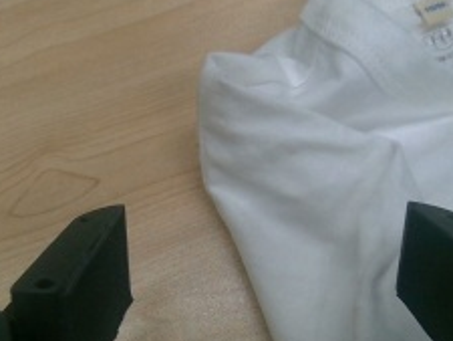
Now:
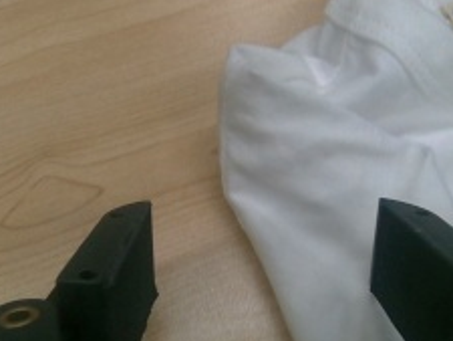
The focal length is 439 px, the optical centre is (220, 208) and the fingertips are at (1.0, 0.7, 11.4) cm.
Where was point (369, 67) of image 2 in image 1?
[335, 71]
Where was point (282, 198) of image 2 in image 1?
[257, 191]
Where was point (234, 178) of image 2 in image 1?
[212, 173]
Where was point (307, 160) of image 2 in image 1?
[274, 158]
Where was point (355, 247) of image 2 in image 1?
[327, 235]
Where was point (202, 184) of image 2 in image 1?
[187, 175]
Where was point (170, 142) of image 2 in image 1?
[159, 136]
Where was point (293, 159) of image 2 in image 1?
[261, 157]
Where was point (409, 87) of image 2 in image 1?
[373, 89]
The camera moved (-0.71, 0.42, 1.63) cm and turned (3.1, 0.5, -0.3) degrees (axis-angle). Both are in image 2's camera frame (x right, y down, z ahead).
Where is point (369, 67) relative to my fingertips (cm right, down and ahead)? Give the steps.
Match in image 1: (335, 71)
Lens distortion: small
Corrected for the turn = (335, 71) rotated by (-3.1, -0.5, 0.3) degrees = (330, 98)
Disparity in x = 330 − 369 = -39 px
Pixels from centre = 330 − 220 = 110 px
Depth = (focal length × move right − pixels from centre × move ahead) ÷ disparity = (439 × (-0.71) − 110 × 1.63) ÷ (-39) = (-311.69 − 179.3) ÷ (-39) = -490.99 ÷ (-39) = 12.6 cm
Right of the camera = (x − centre x) × depth ÷ focal length = (369 − 220) × 12.6 ÷ 439 = 4.3 cm
Down from the camera = (y − centre y) × depth ÷ focal length = (67 − 208) × 12.6 ÷ 439 = -4.0 cm
From the fingertips = (right, down, depth) − fingertips = (4.3, -4.0, 12.6) − (1.0, 0.7, 11.4) = (3.3, -4.7, 1.2) cm
Would closing now pinch that exact spot? no
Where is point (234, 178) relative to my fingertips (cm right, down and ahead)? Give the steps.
Match in image 1: (212, 173)
Lens distortion: small
Corrected for the turn = (212, 173) rotated by (-3.1, -0.5, 0.3) degrees = (208, 197)
Disparity in x = 208 − 234 = -26 px
Pixels from centre = 208 − 220 = -12 px
Depth = (focal length × move right − pixels from centre × move ahead) ÷ disparity = (439 × (-0.71) − (-12) × 1.63) ÷ (-26) = (-311.69 − (-19.56)) ÷ (-26) = -292.13 ÷ (-26) = 11.2 cm
Right of the camera = (x − centre x) × depth ÷ focal length = (234 − 220) × 11.2 ÷ 439 = 0.4 cm
Down from the camera = (y − centre y) × depth ÷ focal length = (178 − 208) × 11.2 ÷ 439 = -0.8 cm
From the fingertips = (right, down, depth) − fingertips = (0.4, -0.8, 11.2) − (1.0, 0.7, 11.4) = (-0.6, -1.5, -0.2) cm
Would closing now pinch that exact spot? maybe
